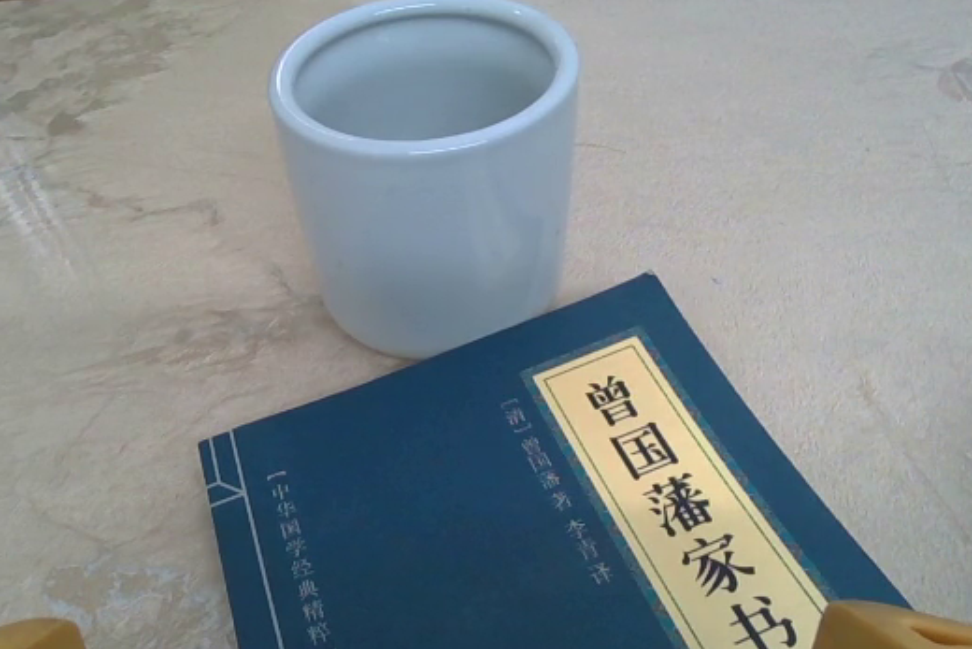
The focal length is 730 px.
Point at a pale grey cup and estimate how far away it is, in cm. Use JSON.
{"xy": [425, 167], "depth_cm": 15.8}
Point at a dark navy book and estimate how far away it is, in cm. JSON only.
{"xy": [498, 625], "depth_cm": 15.2}
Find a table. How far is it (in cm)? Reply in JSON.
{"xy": [892, 156], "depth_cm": 25.0}
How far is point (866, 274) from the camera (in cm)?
21.7
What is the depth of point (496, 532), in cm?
16.5
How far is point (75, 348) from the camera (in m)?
0.224
